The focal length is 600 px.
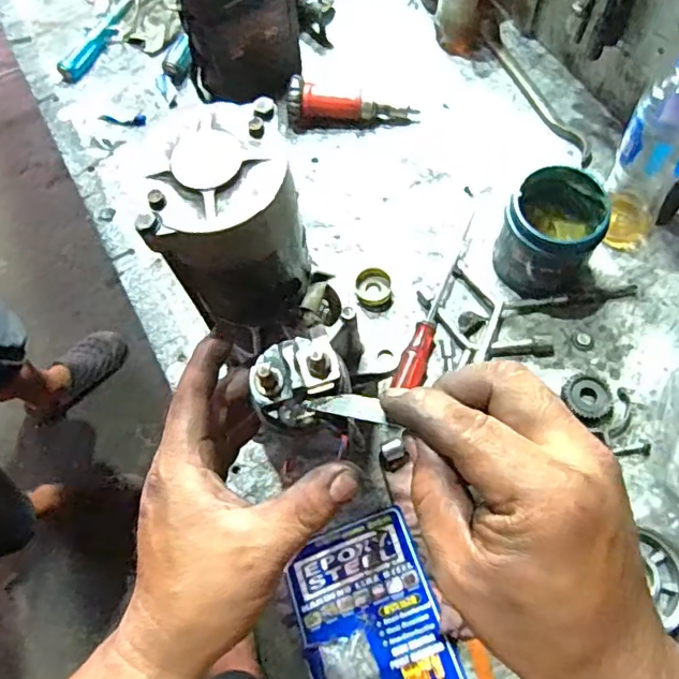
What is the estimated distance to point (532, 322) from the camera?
0.605m

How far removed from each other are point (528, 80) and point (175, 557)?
26.33 inches

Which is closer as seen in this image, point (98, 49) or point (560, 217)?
point (560, 217)

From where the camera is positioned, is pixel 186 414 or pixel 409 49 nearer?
pixel 186 414

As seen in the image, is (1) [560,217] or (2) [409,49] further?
(2) [409,49]

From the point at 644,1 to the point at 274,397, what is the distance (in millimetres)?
550

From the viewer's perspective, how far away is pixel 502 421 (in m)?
0.255

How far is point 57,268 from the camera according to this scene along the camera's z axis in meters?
1.718

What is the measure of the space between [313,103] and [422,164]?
5.63 inches

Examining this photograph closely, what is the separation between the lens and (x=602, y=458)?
0.240 m

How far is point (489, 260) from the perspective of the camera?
2.055 ft

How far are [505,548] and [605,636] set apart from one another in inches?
1.90

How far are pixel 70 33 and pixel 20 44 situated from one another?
66 mm

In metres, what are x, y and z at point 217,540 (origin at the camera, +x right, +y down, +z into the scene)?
(-0.058, 0.095, 0.298)

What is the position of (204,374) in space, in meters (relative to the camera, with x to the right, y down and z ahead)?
(-0.075, 0.019, 0.339)

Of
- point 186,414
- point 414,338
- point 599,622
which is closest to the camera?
point 599,622

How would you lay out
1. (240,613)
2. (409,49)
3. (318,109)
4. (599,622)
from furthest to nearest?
(409,49), (318,109), (240,613), (599,622)

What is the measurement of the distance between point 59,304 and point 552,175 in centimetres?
147.7

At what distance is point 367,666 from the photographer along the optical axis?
50.3 centimetres

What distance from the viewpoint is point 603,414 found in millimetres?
555

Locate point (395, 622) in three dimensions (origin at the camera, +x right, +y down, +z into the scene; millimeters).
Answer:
(47, 232, 514)

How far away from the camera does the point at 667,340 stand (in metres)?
0.594

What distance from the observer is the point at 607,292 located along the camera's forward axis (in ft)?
1.985
